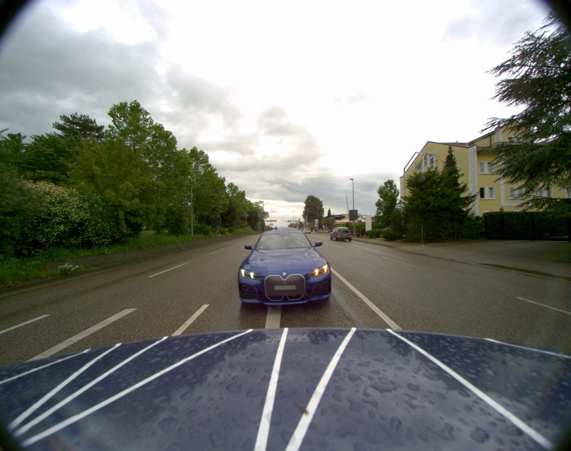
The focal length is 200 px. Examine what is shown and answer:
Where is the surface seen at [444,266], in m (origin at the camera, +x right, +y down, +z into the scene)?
(6.39, 1.58, 8.11)

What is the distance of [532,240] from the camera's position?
12705mm

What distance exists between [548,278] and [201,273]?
1152cm

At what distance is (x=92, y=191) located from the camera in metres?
9.89

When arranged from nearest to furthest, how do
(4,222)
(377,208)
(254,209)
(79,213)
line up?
1. (4,222)
2. (79,213)
3. (377,208)
4. (254,209)

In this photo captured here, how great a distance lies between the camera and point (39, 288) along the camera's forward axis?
21.9ft

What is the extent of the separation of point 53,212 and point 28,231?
0.96 meters

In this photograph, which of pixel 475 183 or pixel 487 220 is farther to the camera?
pixel 475 183

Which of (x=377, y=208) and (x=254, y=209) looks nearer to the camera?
(x=377, y=208)

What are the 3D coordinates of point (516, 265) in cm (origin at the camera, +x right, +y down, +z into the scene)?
(908, 150, 793)

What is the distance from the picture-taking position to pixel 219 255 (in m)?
13.1

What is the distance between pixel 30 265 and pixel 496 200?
39.8m

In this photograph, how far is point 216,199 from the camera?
24.8 m

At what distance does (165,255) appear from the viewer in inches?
547

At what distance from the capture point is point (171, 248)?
15453 millimetres

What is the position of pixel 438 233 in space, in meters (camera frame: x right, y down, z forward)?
(11.47, 0.44, 15.10)

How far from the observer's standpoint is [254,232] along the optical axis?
203ft

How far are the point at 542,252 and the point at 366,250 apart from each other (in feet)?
26.4

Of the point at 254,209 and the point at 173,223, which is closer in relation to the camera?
the point at 173,223

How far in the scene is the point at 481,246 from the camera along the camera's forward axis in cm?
1295

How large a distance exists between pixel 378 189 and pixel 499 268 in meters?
40.7

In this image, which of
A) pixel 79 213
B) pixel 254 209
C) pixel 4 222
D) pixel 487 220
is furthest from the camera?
pixel 254 209

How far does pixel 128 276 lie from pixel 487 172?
119 ft
